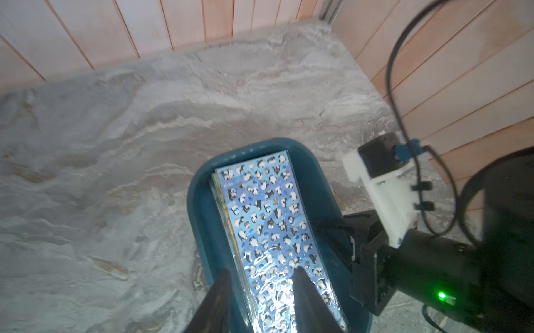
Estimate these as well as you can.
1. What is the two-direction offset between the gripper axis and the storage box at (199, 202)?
73 millimeters left, 41 millimeters down
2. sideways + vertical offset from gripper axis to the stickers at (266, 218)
4 millimeters right, 62 millimeters down
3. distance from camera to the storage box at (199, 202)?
217 millimeters
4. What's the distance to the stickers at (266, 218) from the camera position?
224 millimeters
